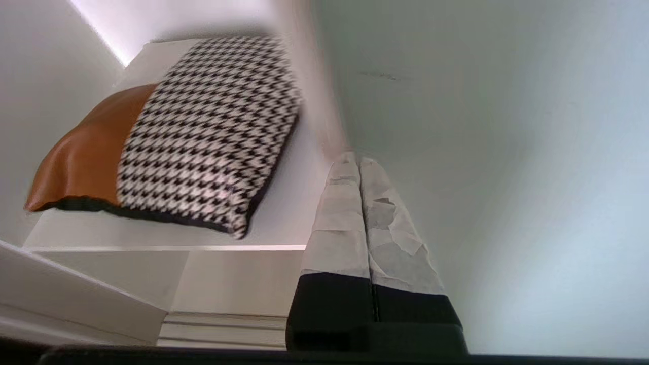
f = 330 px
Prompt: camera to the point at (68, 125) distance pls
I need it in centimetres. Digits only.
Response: 65.7

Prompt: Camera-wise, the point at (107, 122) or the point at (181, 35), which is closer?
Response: point at (107, 122)

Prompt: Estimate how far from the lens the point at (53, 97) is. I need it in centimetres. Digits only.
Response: 63.3

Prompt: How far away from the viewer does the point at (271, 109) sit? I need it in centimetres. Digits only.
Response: 49.5

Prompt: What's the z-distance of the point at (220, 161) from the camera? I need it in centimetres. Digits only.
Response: 42.5

